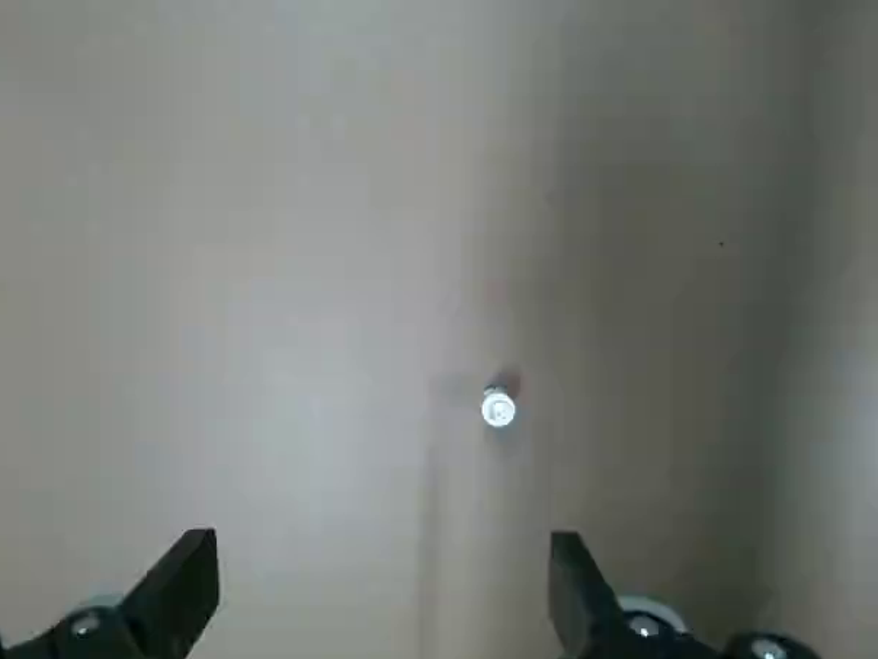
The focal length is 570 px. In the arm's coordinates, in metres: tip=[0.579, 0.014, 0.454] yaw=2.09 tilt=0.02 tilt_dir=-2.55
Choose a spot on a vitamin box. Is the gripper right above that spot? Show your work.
Vitamin box: at (497, 410)
Spot straight below the gripper: (417, 359)
Gap right in the image ≈ 0.081 m
Gap up in the image ≈ -0.046 m
Image right, in the arm's axes = (cos(yaw), sin(yaw)) = (cos(2.09), sin(2.09)) = (-0.496, 0.868)
Image up, in the arm's axes = (-sin(yaw), cos(yaw)) = (-0.868, -0.496)
Move = gap right · image right + gap up · image up = 0.081 · (-0.496, 0.868) + (-0.046) · (-0.868, -0.496) = (0.000, 0.093) m
Target = tip + move = (0.579, 0.014) + (0.000, 0.093) = (0.579, 0.107) m
Distance to move = √(0.000² + 0.093²) = 0.093 m
Lined up (within 0.02 m)? 0.093 ≥ 0.02, so no
